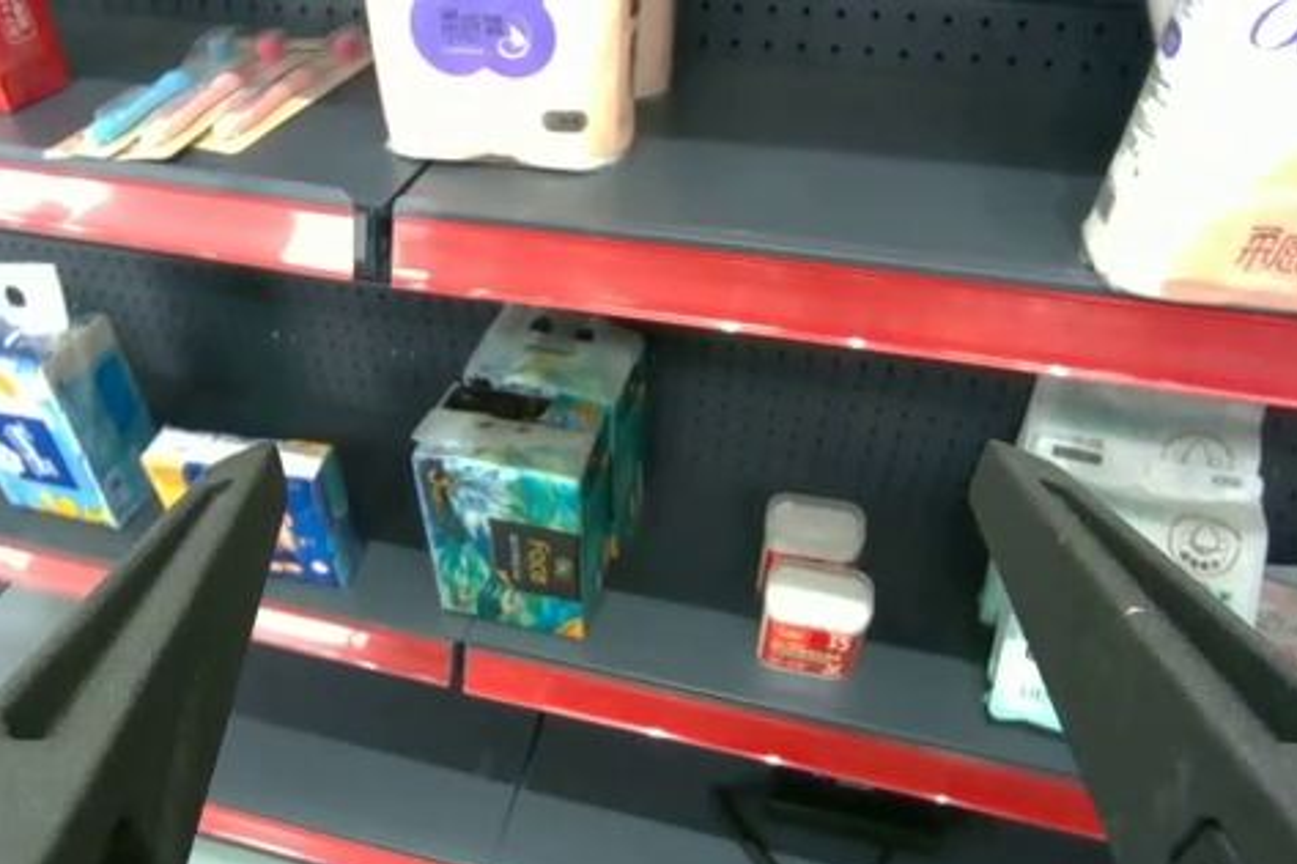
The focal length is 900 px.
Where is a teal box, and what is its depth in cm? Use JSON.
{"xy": [508, 448], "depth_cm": 65.9}
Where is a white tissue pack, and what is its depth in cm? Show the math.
Pixel: (503, 69)
Edges: (379, 85), (632, 85)
Apparent span = 632 - 379 = 253 px
Physical span: about 14.9 cm
Depth = focal length * physical span / apparent span = 900 * 14.9 / 253 = 53.0 cm
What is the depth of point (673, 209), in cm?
49.6
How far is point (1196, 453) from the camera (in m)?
0.717
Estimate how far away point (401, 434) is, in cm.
95.8
